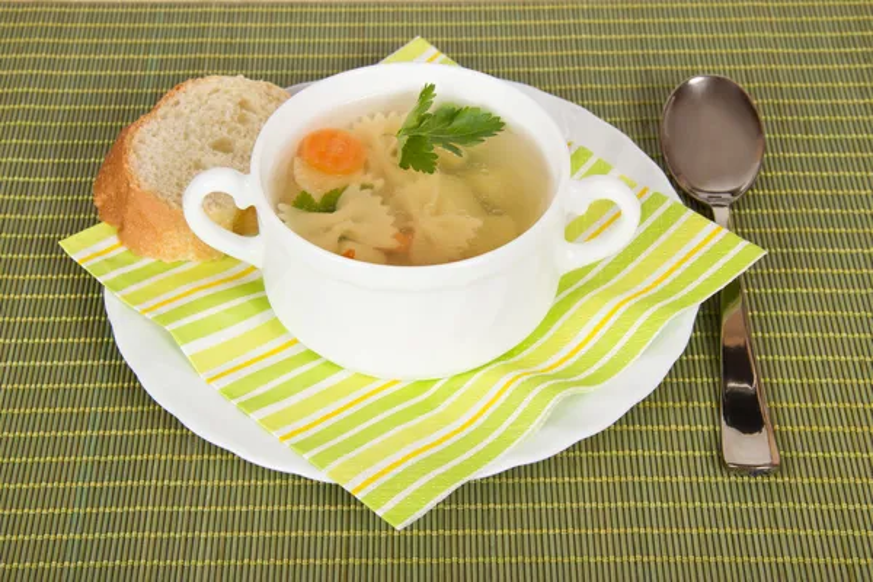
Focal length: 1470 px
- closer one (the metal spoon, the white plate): the white plate
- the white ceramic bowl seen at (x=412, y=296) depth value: 54.0 centimetres
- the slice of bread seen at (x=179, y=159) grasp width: 9.0 centimetres
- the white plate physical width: 20.9 centimetres
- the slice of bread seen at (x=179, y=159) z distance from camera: 64.4 centimetres
